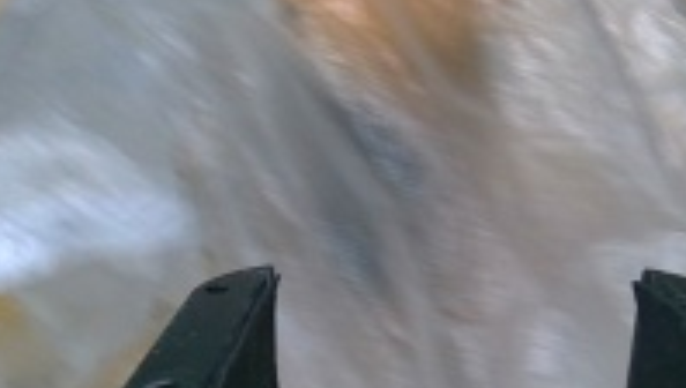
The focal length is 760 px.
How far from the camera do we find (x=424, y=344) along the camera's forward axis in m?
0.236

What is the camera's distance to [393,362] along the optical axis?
235 mm

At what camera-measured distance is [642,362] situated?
0.311 feet

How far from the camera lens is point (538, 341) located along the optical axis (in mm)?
236

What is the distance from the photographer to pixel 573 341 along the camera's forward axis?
23.6cm

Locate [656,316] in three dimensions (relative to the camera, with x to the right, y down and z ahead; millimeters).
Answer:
(39, 15, 91)

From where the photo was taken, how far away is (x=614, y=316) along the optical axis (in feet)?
0.793

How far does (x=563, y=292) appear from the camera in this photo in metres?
0.244

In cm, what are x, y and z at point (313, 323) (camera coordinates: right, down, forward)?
(-0.9, 4.2, 24.3)

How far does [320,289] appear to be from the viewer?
0.246 m

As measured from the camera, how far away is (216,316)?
8.8 centimetres
